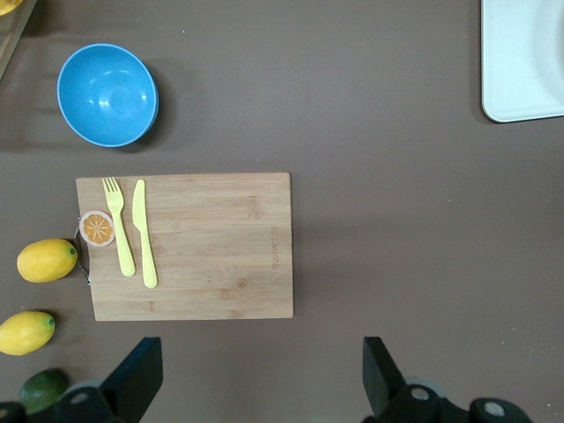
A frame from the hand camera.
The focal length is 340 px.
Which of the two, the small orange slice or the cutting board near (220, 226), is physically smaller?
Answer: small orange slice
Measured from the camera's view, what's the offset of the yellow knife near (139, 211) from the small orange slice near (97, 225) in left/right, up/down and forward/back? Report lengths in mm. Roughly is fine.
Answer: right: 68, up: 22, back: 2
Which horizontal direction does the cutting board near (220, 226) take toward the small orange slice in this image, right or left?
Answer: left
